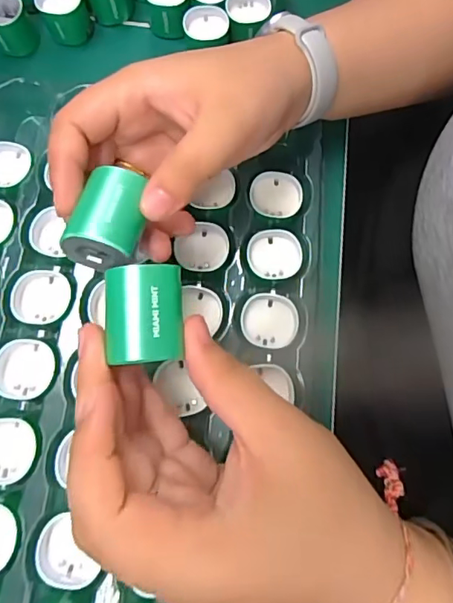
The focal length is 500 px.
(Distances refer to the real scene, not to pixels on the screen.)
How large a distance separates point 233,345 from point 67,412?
86mm

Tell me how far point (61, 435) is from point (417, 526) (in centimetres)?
16.9

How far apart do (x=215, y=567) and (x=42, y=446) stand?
0.390 ft

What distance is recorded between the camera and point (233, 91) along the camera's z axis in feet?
0.66

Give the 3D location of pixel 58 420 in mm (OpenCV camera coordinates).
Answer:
(-80, 51, 268)

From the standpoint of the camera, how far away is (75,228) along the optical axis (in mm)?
197

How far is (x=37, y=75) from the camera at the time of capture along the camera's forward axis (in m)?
0.34

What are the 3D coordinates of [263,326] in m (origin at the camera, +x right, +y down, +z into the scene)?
(0.021, 0.009, 0.288)

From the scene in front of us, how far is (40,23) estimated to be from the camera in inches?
12.61

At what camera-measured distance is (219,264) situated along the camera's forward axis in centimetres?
28.1

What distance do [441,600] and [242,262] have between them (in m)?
0.16

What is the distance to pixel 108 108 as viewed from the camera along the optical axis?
210 mm

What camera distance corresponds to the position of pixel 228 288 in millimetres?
279

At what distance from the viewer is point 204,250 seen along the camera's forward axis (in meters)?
0.29

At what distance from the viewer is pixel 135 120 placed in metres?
0.22

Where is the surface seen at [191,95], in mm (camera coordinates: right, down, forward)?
(-15, -91, 206)
